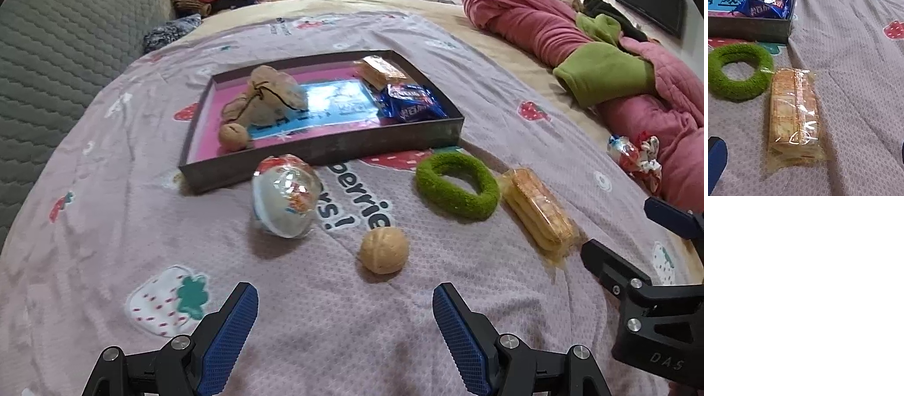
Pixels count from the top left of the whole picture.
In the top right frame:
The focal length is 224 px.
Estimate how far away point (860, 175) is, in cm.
17.3
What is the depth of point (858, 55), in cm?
28.6
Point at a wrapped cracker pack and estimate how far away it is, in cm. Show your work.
Location: (795, 115)
Edges: (768, 118), (818, 112)
Apparent size = sqrt((818 - 768)^2 + (118 - 112)^2) = 50 px
Actual size: about 4.1 cm
Depth = focal length * actual size / apparent size = 224 * 4.1 / 50 = 18.4 cm
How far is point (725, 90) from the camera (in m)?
0.196
